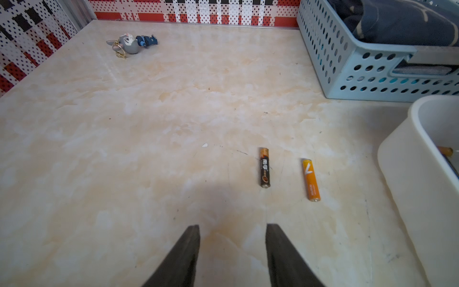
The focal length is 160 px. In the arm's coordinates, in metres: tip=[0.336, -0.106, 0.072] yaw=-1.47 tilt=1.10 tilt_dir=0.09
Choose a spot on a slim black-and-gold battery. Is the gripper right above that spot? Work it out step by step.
Slim black-and-gold battery: pixel (265, 183)
Spot straight below the gripper: (230, 245)
Offset right in the picture ≈ 0.037 m
Offset up in the picture ≈ 0.052 m
Picture right, in the arm's axes = (cos(yaw), sin(yaw)) = (cos(-1.47), sin(-1.47)) = (0.101, -0.995)
Picture up, in the arm's axes = (-sin(yaw), cos(yaw)) = (0.995, 0.101)
Move = offset right × picture right + offset up × picture up = 0.037 × (0.101, -0.995) + 0.052 × (0.995, 0.101) = (0.055, -0.032) m
New position = tip + move = (0.336, -0.106) + (0.055, -0.032) = (0.391, -0.138) m
Distance to move = √(0.055² + (-0.032)²) = 0.064 m
Lined up (within 0.02 m)? 0.064 ≥ 0.02, so no
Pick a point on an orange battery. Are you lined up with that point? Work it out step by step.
Orange battery: pixel (309, 176)
Spot straight below the gripper: (230, 245)
Offset right in the picture ≈ 0.087 m
Offset up in the picture ≈ 0.060 m
Picture right, in the arm's axes = (cos(yaw), sin(yaw)) = (cos(-1.47), sin(-1.47)) = (0.101, -0.995)
Picture up, in the arm's axes = (-sin(yaw), cos(yaw)) = (0.995, 0.101)
Move = offset right × picture right + offset up × picture up = 0.087 × (0.101, -0.995) + 0.060 × (0.995, 0.101) = (0.068, -0.081) m
New position = tip + move = (0.336, -0.106) + (0.068, -0.081) = (0.404, -0.187) m
Distance to move = √(0.068² + (-0.081)²) = 0.106 m
Lined up (within 0.02 m)? 0.106 ≥ 0.02, so no
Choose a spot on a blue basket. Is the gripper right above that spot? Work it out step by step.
Blue basket: pixel (354, 66)
Spot straight below the gripper: (230, 245)
Offset right in the picture ≈ 0.157 m
Offset up in the picture ≈ 0.178 m
Picture right, in the arm's axes = (cos(yaw), sin(yaw)) = (cos(-1.47), sin(-1.47)) = (0.101, -0.995)
Picture up, in the arm's axes = (-sin(yaw), cos(yaw)) = (0.995, 0.101)
Move = offset right × picture right + offset up × picture up = 0.157 × (0.101, -0.995) + 0.178 × (0.995, 0.101) = (0.193, -0.138) m
New position = tip + move = (0.336, -0.106) + (0.193, -0.138) = (0.529, -0.244) m
Distance to move = √(0.193² + (-0.138)²) = 0.237 m
Lined up (within 0.02 m)? 0.237 ≥ 0.02, so no
